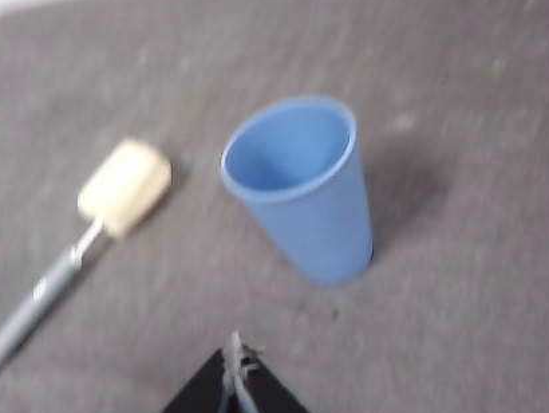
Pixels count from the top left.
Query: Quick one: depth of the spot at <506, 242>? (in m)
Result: 0.391 meters.
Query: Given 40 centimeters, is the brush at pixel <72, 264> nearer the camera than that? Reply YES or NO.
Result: NO.
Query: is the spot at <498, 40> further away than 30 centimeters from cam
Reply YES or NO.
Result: YES.
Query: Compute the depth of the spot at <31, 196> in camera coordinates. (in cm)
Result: 60.6 centimeters.
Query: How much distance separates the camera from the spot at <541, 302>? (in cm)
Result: 35.7 centimeters.
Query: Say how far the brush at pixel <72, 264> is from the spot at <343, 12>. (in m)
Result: 0.362 meters.
